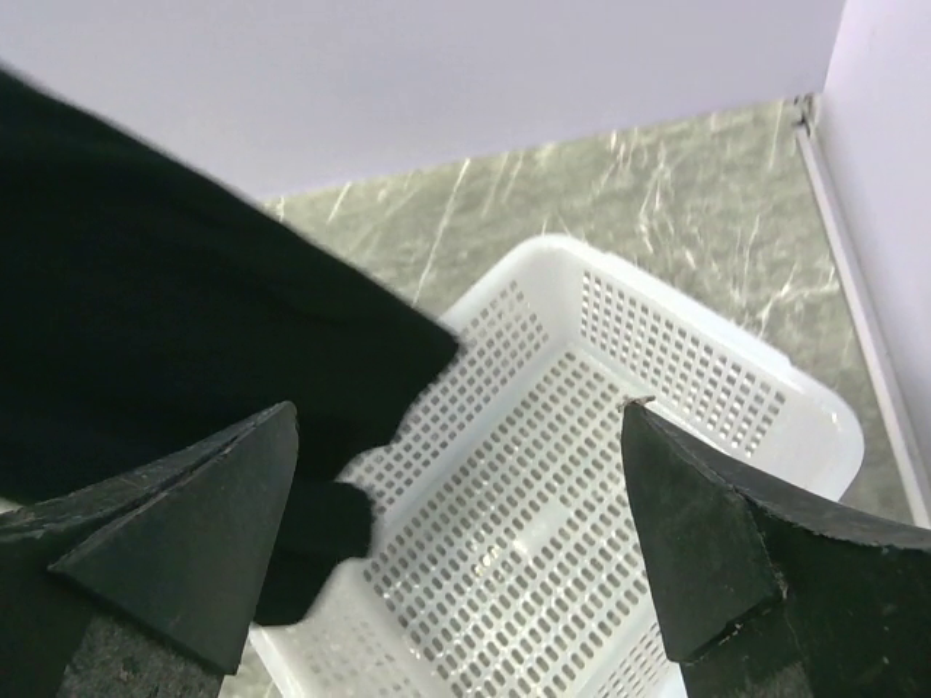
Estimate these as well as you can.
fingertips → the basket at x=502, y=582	33cm
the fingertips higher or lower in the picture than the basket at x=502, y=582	higher
